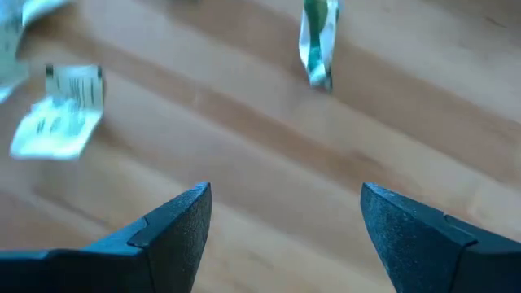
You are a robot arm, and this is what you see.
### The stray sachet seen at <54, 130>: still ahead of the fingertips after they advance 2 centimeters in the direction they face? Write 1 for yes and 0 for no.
1

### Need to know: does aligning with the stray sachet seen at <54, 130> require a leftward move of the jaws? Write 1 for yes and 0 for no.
1

